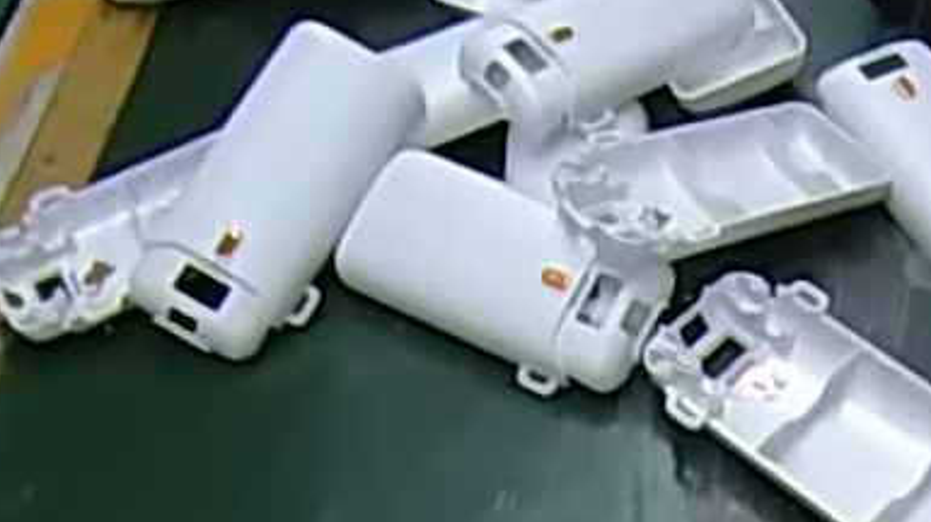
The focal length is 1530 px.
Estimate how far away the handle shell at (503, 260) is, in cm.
41.5
